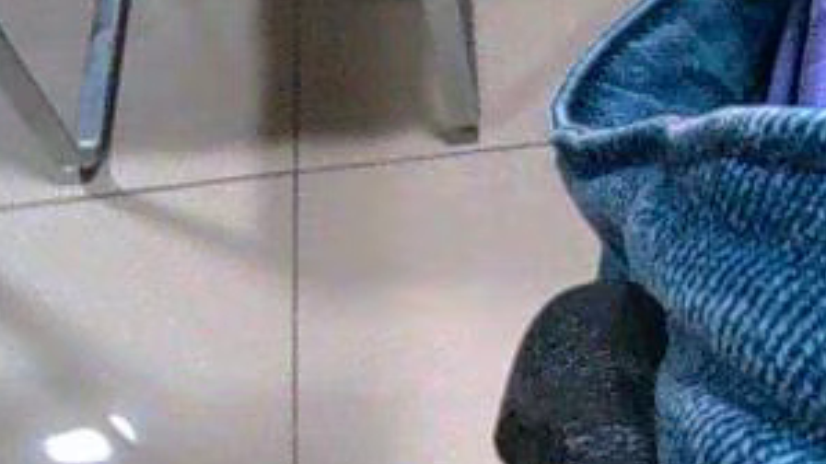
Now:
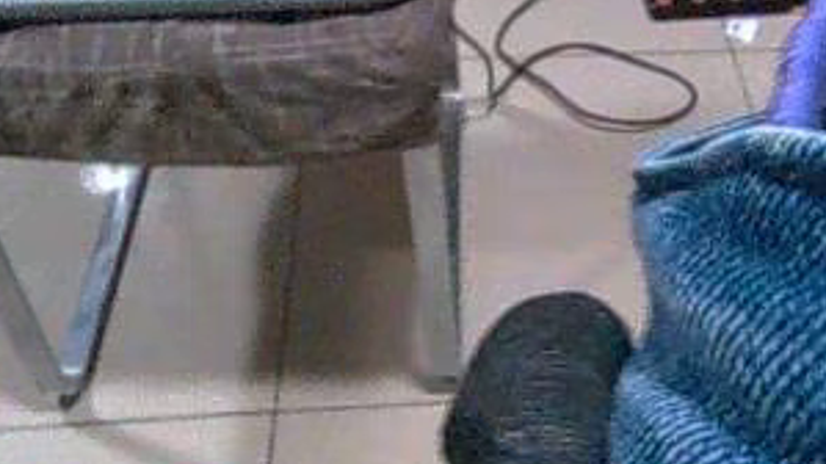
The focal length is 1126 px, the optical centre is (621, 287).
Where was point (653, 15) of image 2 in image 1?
out of view
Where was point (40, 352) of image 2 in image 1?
[52, 124]
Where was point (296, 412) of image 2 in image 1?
[317, 172]
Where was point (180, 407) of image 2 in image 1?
[201, 173]
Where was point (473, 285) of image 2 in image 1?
[487, 32]
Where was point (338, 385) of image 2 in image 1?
[358, 142]
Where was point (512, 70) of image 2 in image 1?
out of view
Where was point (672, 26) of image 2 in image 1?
out of view
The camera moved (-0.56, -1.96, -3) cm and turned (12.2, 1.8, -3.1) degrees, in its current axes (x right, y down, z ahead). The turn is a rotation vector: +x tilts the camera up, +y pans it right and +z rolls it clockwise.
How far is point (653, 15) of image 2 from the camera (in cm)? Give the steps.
Match in image 1: out of view, so can't triangulate
Depth ≈ 160.2 cm
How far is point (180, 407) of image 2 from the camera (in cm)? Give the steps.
Match in image 1: (201, 173)
Lens distortion: small
Corrected for the turn = (201, 173) rotated by (-12.2, -1.8, 3.1) degrees = (161, 390)
Parallax in x = 161 - 180 = -19 px
Pixels from centre = 161 - 621 = -460 px
Depth = (focal length × move right - pixels from centre × move ahead) / parallax = (1126 × (-0.56) - (-460) × (-3)) / (-19) = (-630.56 - 1380) / (-19) = -2010.56 / (-19) = 105.8 cm
